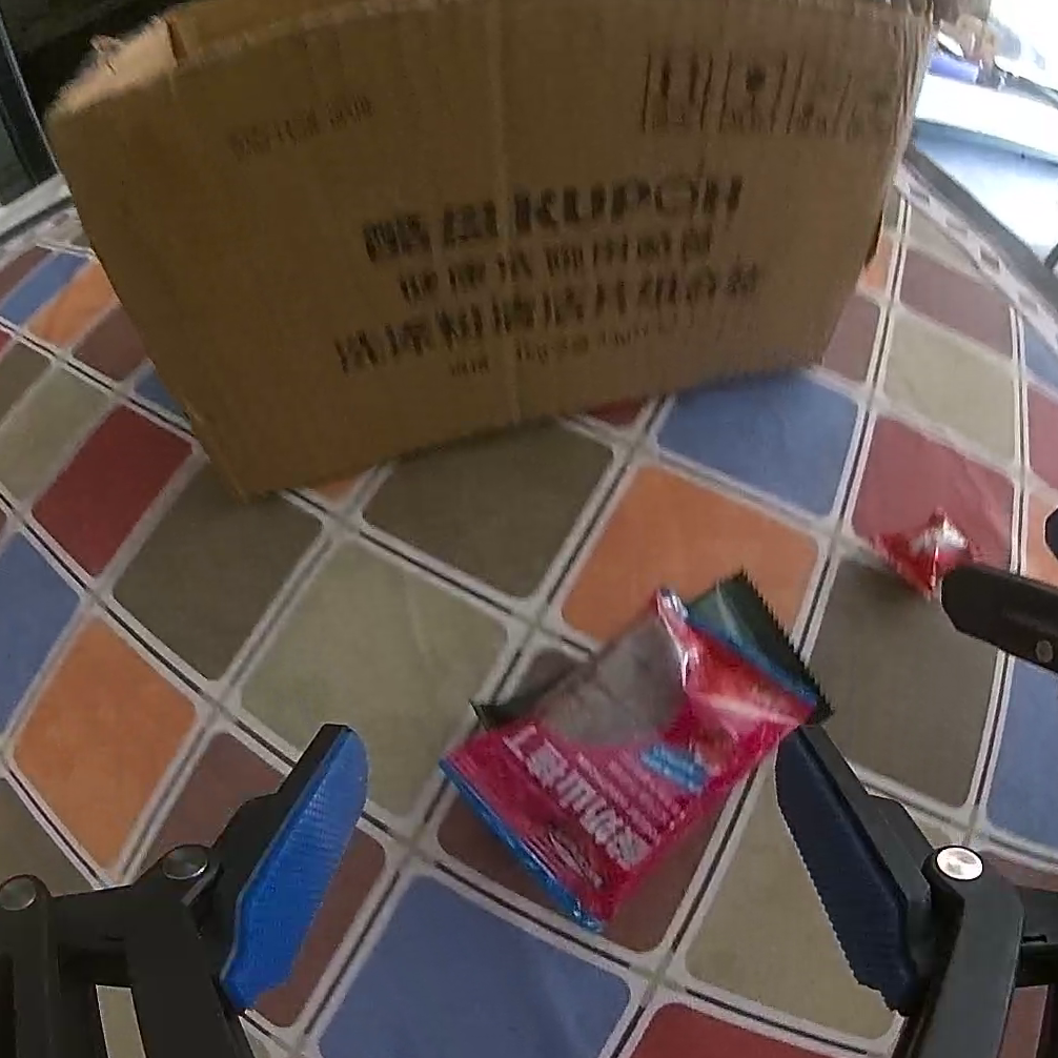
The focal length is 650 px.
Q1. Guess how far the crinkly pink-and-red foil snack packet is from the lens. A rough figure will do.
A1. 14 centimetres.

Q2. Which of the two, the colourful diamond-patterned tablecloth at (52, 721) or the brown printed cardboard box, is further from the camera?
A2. The colourful diamond-patterned tablecloth.

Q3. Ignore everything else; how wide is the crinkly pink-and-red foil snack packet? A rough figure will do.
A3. 5 centimetres.

